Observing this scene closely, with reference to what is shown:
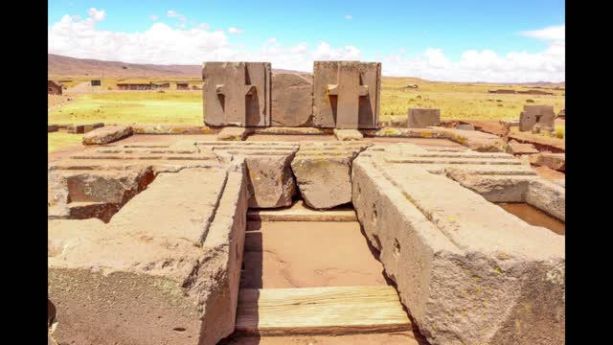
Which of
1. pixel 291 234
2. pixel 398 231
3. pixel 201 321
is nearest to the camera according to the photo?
pixel 201 321

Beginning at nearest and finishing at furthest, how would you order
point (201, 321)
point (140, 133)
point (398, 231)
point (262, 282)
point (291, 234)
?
point (201, 321) < point (398, 231) < point (262, 282) < point (291, 234) < point (140, 133)

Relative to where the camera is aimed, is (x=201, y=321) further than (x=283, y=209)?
No

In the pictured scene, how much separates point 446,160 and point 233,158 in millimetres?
2097

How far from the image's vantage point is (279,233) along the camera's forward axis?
13.6ft

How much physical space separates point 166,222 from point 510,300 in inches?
71.3

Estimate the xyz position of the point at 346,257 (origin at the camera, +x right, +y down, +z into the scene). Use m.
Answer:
(0.33, 0.71, 3.65)

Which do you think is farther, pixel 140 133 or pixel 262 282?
pixel 140 133

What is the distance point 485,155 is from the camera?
4.60 m

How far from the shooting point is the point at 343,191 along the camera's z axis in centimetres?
446

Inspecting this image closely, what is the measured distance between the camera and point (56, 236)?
226 cm

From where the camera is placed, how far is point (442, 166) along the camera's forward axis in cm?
408

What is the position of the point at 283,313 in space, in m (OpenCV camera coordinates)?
(-0.14, 0.86, 2.63)

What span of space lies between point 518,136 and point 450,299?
13.1 metres

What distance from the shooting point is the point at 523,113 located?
53.3 feet

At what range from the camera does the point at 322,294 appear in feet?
9.20

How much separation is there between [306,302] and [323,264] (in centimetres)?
80

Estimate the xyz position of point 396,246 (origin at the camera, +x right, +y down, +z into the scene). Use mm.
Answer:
(560, 464, 2719)

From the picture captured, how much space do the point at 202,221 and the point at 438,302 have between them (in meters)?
1.34

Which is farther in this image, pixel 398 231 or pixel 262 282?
pixel 262 282

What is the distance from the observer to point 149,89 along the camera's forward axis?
5075 centimetres

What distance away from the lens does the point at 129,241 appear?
217 centimetres

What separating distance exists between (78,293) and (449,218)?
1.92 metres
